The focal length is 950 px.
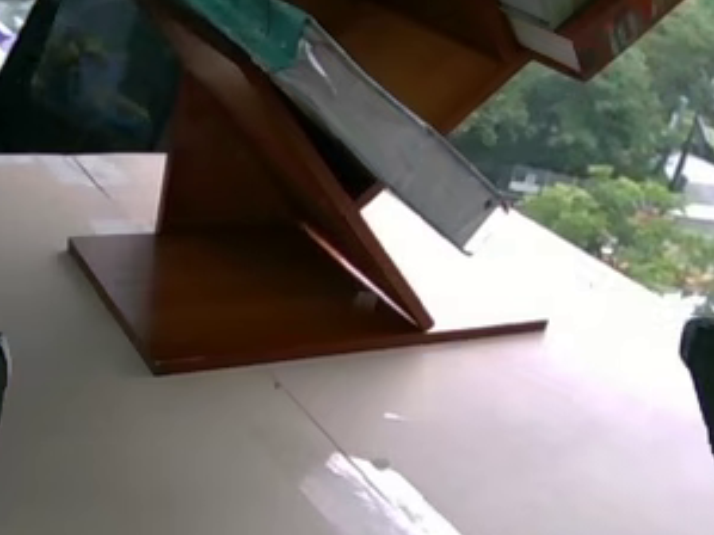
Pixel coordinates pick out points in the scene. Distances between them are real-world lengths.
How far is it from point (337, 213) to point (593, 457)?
18.2cm

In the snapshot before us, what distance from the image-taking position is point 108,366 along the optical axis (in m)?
0.473

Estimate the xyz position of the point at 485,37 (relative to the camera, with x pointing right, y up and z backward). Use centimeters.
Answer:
(6.2, 11.2, -46.2)

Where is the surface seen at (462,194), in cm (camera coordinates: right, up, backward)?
(4.1, 2.9, -38.1)

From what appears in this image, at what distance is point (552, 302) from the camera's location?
2.184 feet

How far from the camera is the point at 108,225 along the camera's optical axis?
23.94 inches

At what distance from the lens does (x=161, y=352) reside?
1.551ft

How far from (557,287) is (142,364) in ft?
1.085

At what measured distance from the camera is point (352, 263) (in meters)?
0.608

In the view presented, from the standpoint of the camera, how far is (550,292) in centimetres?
67.8

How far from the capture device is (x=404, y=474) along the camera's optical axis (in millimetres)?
445

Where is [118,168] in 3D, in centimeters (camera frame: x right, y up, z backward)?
(-18.2, 7.6, -70.5)

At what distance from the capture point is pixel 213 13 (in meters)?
0.359

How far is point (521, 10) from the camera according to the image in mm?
422
